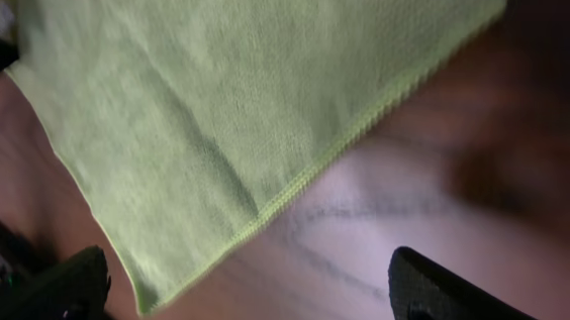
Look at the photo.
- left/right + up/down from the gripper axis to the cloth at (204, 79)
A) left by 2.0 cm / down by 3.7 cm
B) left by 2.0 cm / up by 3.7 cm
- B
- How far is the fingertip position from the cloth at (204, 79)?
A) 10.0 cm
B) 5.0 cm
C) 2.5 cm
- A
